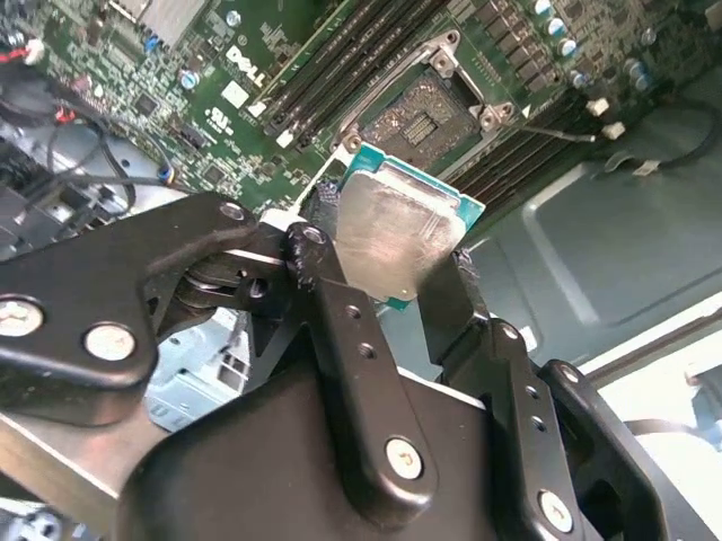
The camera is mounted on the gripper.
Query: How far off is the surface at (282, 118) from whoever took this picture?
(a) 27.3cm (b) 16.4cm (c) 9.9cm
Result: a
Query: Along the viewing direction, how far away is the surface at (460, 432)?
(a) 26.2cm (b) 8.2cm (c) 14.6cm (d) 4.6cm
Result: b
Query: Next, the distance between the surface at (547, 52) and the surface at (282, 118).
(a) 16.1cm (b) 33.5cm
Result: a
Query: Say whether the surface at (627, 89) is located less than 11cm from the camera that shot this.
(a) No (b) Yes
Result: a
